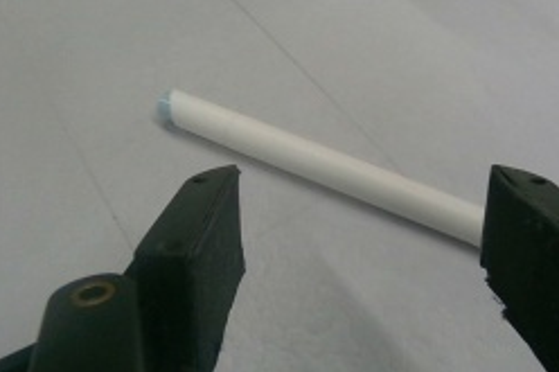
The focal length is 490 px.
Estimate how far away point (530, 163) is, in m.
0.187
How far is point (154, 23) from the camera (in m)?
0.215
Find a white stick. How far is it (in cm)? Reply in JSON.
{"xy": [316, 163], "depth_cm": 16.8}
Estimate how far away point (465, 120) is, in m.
0.197
